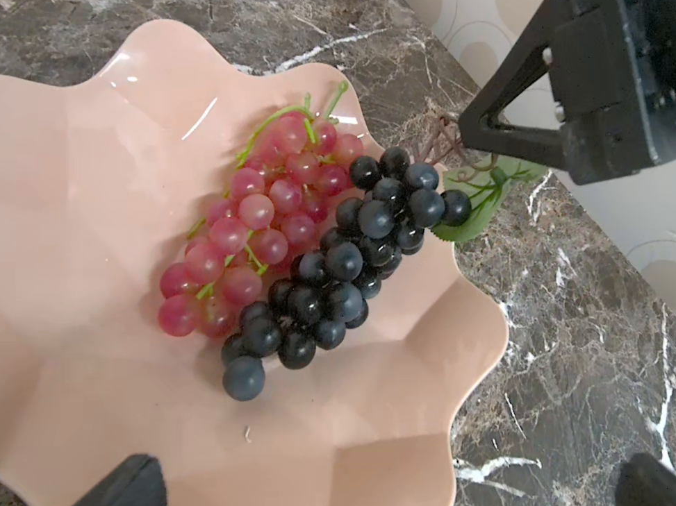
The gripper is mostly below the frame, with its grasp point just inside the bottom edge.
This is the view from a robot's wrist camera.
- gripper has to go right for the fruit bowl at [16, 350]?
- No
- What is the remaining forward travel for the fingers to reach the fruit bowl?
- 0.070 m
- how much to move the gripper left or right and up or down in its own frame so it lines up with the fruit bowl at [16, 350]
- Left: 0.132 m / down: 0.027 m
